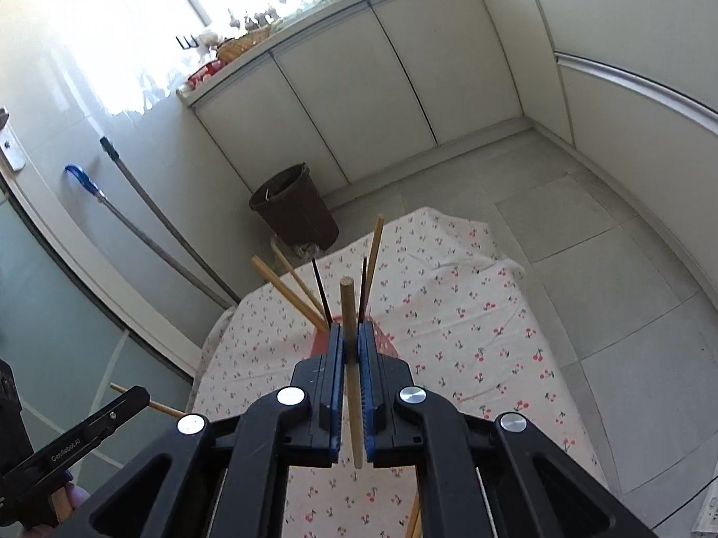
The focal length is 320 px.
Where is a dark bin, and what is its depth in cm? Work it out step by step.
Location: (289, 201)
Edge pixels: (270, 226), (323, 200)
Size in the image = √((323 - 270)² + (226 - 200)²) = 59 px
Actual size ≈ 21.5 cm
Distance from the camera = focal length × actual size / size in the image = 320 × 21.5 / 59 = 116.6 cm
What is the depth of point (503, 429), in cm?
6.5
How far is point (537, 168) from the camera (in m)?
0.969
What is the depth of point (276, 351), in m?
0.549
